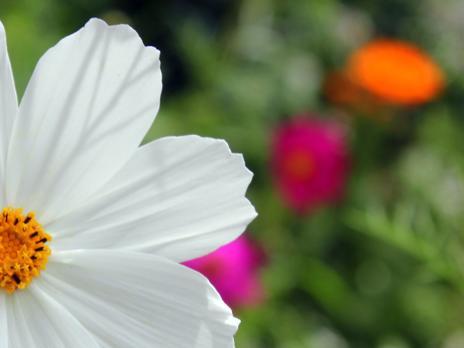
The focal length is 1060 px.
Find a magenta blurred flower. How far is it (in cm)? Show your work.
Position in the image: (309, 162)
Edges: (308, 212), (311, 117)
Size in the image = √((311 − 308)² + (212 − 117)²) = 95 px
Actual size ≈ 4.0 cm
Depth = focal length × actual size ÷ size in the image = 1060 × 4.0 ÷ 95 = 44.6 cm
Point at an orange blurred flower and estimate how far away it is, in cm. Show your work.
Position in the image: (395, 72)
Edges: (348, 60), (444, 85)
Size in the image = √((444 − 348)² + (85 − 60)²) = 99 px
Actual size ≈ 4.6 cm
Depth = focal length × actual size ÷ size in the image = 1060 × 4.6 ÷ 99 = 49.3 cm
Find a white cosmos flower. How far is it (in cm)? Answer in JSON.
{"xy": [63, 281], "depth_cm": 17.9}
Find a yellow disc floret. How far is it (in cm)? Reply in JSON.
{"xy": [7, 248], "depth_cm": 17.4}
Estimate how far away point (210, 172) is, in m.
0.17
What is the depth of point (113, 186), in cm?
17.5
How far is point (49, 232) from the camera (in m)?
0.18
